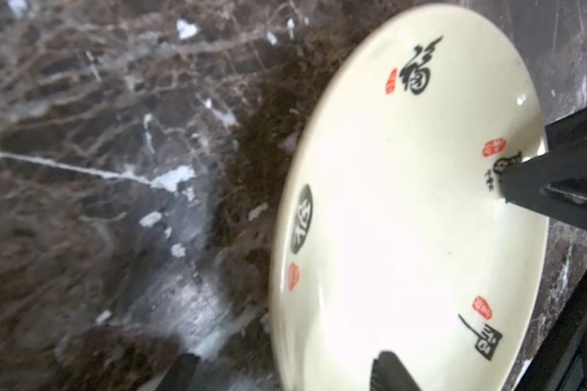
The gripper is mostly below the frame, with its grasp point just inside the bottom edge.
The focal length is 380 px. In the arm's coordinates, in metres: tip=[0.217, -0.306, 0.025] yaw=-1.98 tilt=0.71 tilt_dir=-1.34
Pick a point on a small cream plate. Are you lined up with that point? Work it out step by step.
Small cream plate: pixel (406, 259)
Going straight down, the gripper lands at: (283, 380)
Offset right in the image ≈ 0.065 m
Offset up in the image ≈ 0.013 m
Image right, in the arm's axes = (cos(yaw), sin(yaw)) = (cos(-1.98), sin(-1.98)) = (-0.398, -0.917)
Image up, in the arm's axes = (-sin(yaw), cos(yaw)) = (0.917, -0.398)
Move = offset right · image right + offset up · image up = 0.065 · (-0.398, -0.917) + 0.013 · (0.917, -0.398) = (-0.014, -0.065) m
Target = tip + move = (0.217, -0.306) + (-0.014, -0.065) = (0.203, -0.371) m
Distance to move = √((-0.014)² + (-0.065)²) = 0.066 m
Lined up (within 0.02 m)? 0.066 ≥ 0.02, so no
